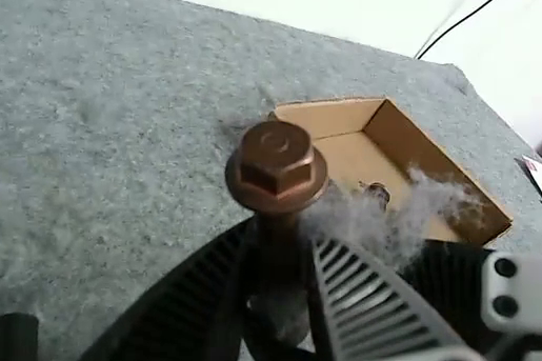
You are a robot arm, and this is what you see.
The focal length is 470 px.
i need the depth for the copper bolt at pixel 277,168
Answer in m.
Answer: 0.10 m
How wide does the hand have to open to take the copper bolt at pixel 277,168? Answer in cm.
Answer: 2 cm
